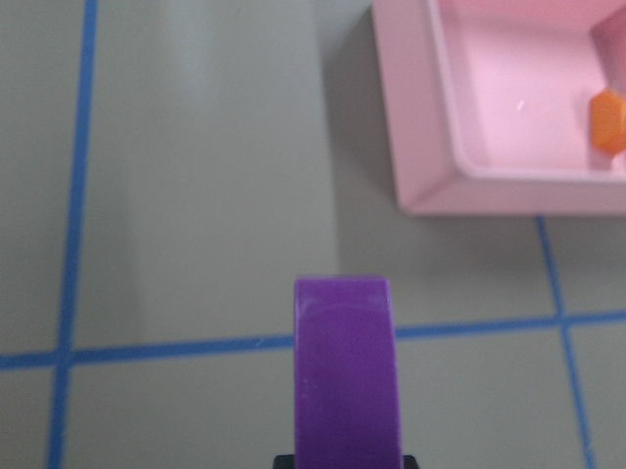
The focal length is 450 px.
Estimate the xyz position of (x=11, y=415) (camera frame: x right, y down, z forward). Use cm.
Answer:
(-18.7, 11.1, 27.9)

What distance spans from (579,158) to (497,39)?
0.497ft

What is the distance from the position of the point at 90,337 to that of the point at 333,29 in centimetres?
33.8

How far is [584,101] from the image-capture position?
19.30 inches

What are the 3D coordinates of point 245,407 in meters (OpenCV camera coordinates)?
(-0.048, 0.119, 0.316)

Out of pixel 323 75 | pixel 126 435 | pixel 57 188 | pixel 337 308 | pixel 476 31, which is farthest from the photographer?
pixel 476 31

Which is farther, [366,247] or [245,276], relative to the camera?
[366,247]

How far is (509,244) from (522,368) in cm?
10.9

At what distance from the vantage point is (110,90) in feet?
1.170

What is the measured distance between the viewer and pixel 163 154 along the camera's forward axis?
1.159 ft

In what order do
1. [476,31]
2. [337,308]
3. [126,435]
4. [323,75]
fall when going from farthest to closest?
1. [476,31]
2. [323,75]
3. [126,435]
4. [337,308]

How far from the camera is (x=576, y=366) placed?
15.59 inches

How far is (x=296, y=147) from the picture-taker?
386mm

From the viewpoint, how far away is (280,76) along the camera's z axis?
0.401 meters

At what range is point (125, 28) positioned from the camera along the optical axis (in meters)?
0.375

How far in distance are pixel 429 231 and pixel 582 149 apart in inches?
8.23

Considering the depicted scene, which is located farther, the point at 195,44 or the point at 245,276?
the point at 195,44

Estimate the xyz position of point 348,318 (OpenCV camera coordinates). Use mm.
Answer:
(10, 24, 134)

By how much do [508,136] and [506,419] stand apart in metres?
0.261

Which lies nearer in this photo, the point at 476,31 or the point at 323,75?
the point at 323,75

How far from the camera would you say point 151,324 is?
316 millimetres

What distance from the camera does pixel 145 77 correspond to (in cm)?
36.8

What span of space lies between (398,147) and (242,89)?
142 millimetres
